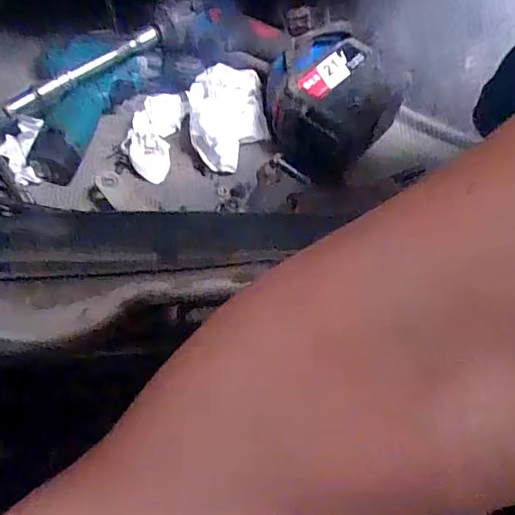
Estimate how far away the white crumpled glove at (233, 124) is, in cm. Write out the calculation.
Opposite edges: (223, 64), (223, 174)
Real size ~ 11.5 cm
Size in the image = 174 - 64 = 110 px
Focal length ~ 500 px
Distance from the camera = focal length * real size / size in the image = 500 * 11.5 / 110 = 52.3 cm
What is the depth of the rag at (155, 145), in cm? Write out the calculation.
Opposite edges: (175, 94), (147, 182)
Real size ~ 9.7 cm
Size in the image = sqrt((175 - 147)**2 + (182 - 94)**2) = 92 px
Distance from the camera = focal length * real size / size in the image = 500 * 9.7 / 92 = 52.7 cm
